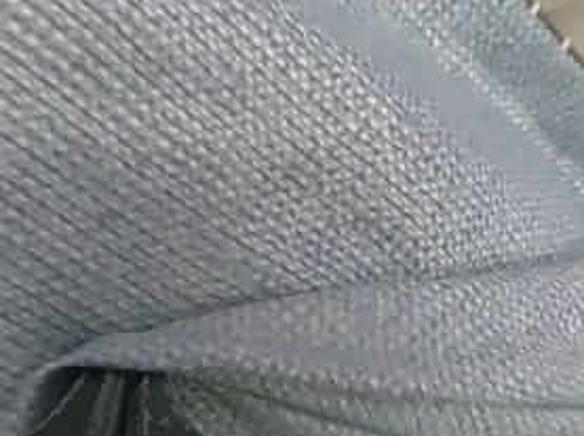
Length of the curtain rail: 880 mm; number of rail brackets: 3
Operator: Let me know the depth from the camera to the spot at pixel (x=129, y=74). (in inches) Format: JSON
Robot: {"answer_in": 5.2}
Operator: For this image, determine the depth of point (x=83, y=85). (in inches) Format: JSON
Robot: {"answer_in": 5.1}
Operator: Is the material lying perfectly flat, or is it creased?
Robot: It is creased, with a fold running across the lower part.
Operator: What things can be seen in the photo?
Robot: Grey woven fabric, a small tan patch of background
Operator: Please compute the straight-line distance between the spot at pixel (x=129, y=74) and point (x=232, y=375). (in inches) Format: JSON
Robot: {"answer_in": 2.0}
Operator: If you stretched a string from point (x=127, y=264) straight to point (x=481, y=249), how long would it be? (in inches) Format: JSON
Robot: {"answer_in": 2.7}
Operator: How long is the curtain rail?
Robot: 880 mm
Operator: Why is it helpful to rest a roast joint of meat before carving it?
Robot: Resting lets the juices settle back into the meat, so less runs out when it is carved.
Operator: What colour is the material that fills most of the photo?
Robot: Bluish grey
